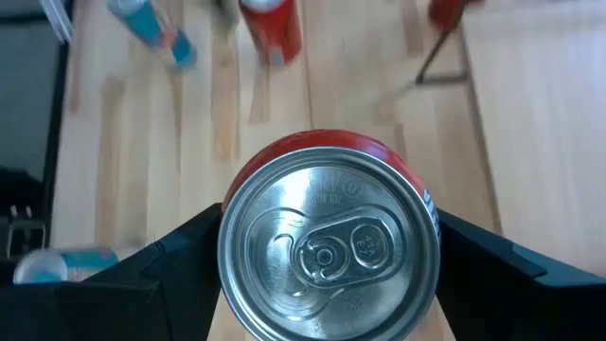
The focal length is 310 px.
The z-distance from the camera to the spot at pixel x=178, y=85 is 45.5 centimeters.
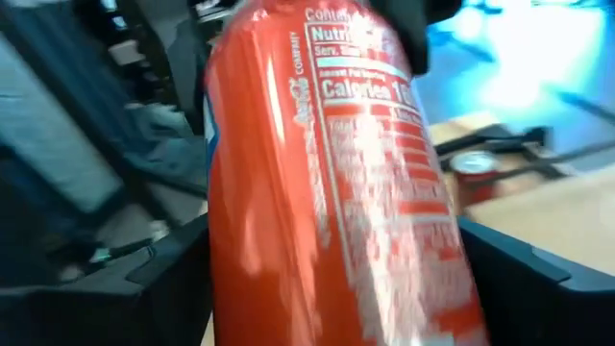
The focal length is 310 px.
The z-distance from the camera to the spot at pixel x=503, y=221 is 33.3 centimeters.
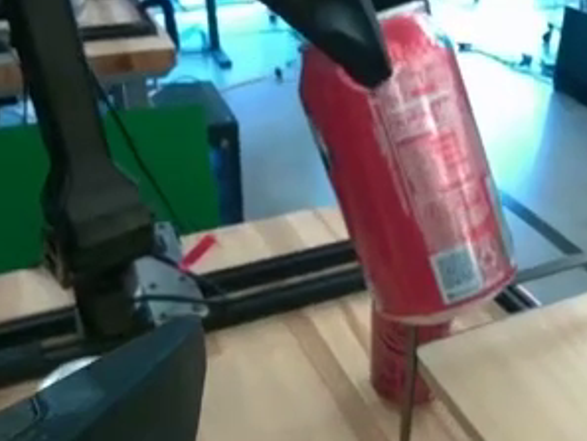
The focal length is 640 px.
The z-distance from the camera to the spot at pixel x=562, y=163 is 282.2 centimeters.
